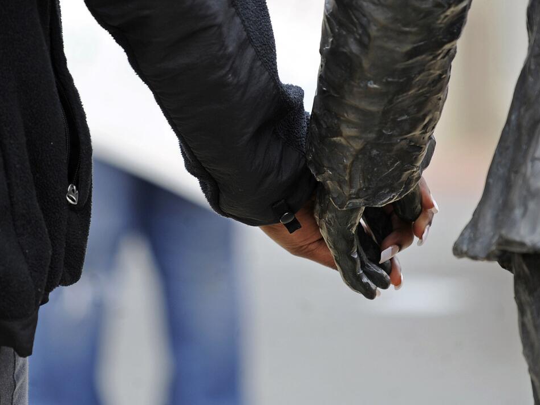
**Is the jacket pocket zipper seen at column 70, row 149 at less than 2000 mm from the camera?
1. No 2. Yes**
2.

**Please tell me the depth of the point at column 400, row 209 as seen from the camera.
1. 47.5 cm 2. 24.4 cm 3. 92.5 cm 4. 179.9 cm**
4.

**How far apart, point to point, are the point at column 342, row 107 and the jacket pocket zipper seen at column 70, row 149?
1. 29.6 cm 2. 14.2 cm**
1.

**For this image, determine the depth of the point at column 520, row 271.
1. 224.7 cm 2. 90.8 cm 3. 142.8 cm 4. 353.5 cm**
3.

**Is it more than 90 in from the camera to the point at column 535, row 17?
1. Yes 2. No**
2.

